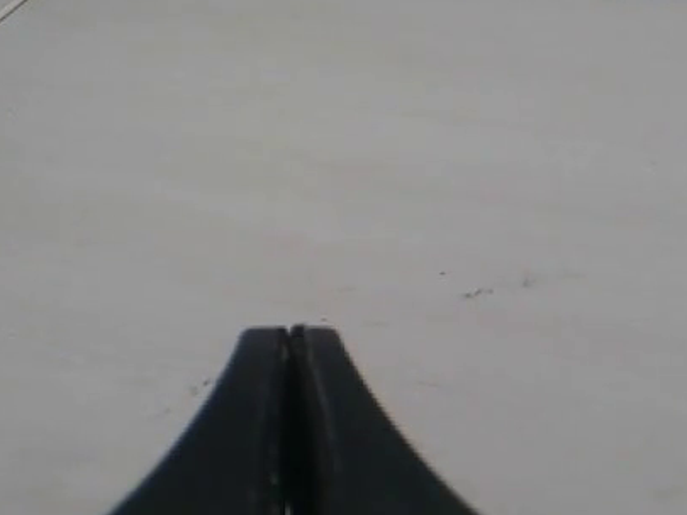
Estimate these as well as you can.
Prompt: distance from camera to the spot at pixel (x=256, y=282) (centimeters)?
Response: Looks like 38.1 centimeters.

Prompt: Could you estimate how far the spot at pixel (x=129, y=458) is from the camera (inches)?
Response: 12.3 inches from the camera.

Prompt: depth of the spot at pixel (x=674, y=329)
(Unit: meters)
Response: Estimated at 0.367 meters.

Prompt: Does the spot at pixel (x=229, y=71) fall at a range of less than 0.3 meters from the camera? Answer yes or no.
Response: no

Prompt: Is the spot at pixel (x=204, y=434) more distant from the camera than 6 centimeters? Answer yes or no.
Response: yes

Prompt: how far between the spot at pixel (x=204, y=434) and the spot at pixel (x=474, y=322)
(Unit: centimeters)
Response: Approximately 28.8 centimeters.

